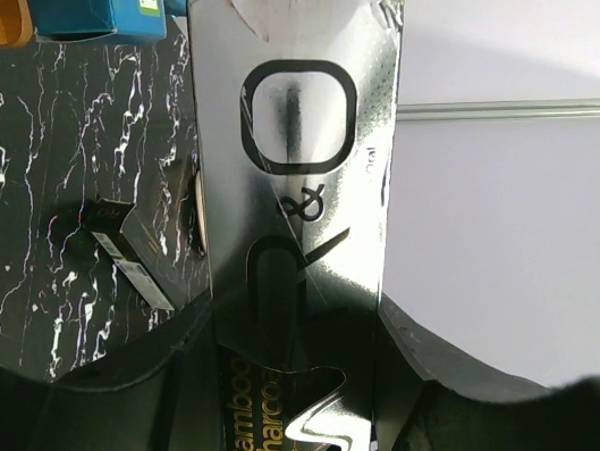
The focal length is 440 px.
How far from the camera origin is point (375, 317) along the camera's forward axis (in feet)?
0.361

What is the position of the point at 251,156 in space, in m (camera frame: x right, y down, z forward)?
(-0.011, -0.015, 0.096)

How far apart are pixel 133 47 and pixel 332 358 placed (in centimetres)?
57.9

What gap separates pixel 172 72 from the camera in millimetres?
691

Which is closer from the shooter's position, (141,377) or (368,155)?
(141,377)

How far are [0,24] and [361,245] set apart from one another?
0.368 metres

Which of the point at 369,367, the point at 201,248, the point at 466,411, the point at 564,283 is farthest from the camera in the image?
the point at 564,283

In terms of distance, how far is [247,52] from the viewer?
90 mm

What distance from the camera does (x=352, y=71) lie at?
93mm

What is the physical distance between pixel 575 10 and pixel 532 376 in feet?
2.102

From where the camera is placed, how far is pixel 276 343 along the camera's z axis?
0.108 metres

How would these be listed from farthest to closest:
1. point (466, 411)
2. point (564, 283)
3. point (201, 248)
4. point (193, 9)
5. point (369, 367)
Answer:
point (564, 283) > point (201, 248) > point (369, 367) > point (193, 9) > point (466, 411)

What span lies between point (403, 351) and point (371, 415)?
0.128ft

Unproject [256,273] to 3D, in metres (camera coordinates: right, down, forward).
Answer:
(-0.010, 0.011, 0.104)

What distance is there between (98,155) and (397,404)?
1.614 feet

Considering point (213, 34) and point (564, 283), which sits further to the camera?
point (564, 283)

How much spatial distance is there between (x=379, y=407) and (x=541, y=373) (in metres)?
0.891

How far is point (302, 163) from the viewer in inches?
3.83

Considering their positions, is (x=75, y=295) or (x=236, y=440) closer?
(x=236, y=440)

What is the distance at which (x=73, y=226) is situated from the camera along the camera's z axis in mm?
454

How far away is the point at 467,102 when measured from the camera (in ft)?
3.065

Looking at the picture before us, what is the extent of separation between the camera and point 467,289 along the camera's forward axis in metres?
0.889

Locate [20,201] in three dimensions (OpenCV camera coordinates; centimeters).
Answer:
(-24.2, -2.1, 38.5)
